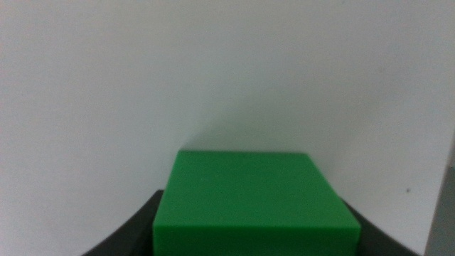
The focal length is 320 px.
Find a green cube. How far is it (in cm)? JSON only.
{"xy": [254, 203], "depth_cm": 9.0}
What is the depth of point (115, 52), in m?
0.110
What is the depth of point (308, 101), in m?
0.118
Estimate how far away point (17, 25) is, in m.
0.106
